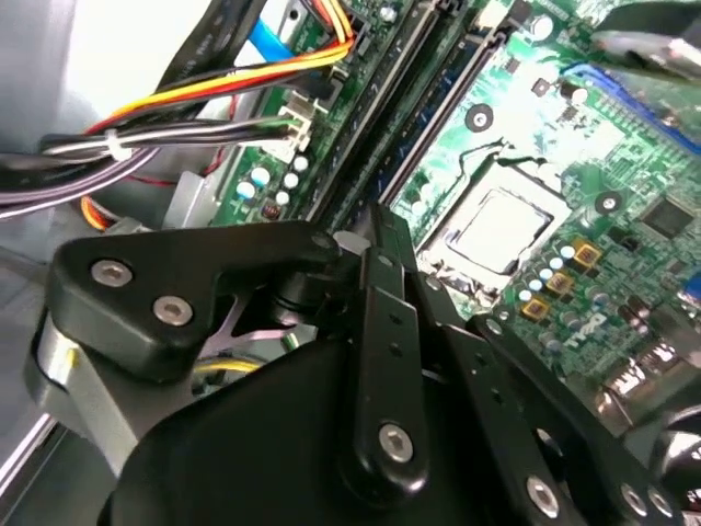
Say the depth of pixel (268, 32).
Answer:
roughly 13.1 cm
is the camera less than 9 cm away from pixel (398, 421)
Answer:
yep
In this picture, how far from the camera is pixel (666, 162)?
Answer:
roughly 18.8 cm
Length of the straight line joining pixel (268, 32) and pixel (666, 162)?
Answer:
roughly 17.5 cm
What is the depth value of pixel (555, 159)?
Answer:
roughly 18.7 cm
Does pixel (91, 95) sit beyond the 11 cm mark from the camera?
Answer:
yep
